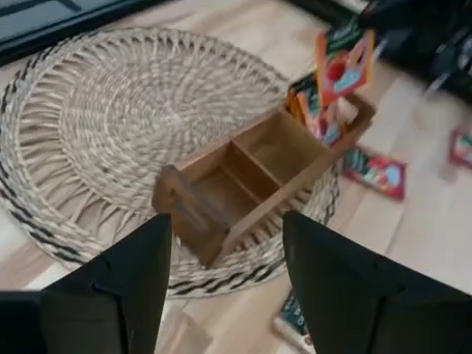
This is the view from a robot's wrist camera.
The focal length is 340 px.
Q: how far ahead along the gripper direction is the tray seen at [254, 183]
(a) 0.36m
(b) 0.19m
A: (b) 0.19m
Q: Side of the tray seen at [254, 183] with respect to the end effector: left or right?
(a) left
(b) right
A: (b) right
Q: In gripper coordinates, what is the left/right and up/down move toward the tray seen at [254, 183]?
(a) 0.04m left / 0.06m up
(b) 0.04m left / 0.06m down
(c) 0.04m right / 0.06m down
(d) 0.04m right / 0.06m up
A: (c) 0.04m right / 0.06m down
